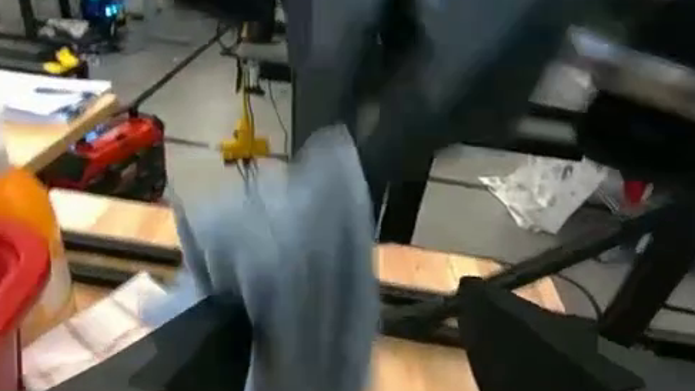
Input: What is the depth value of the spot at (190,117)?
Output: I'd say 286.6 centimeters.
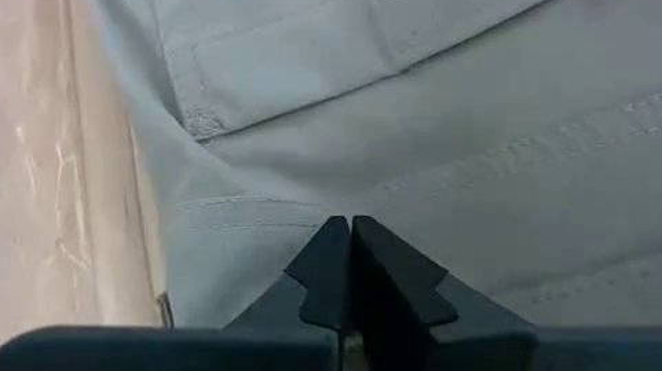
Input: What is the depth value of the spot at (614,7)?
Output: I'd say 12.2 centimeters.
